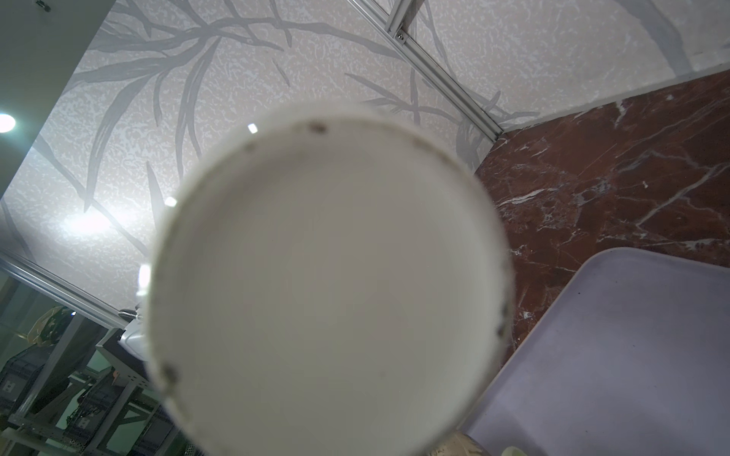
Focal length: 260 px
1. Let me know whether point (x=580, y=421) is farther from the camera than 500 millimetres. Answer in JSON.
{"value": false}
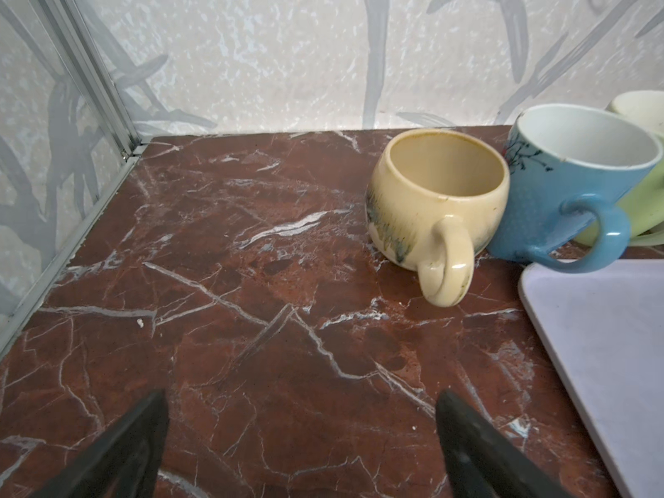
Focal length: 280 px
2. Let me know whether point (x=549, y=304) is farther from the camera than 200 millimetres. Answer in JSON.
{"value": true}
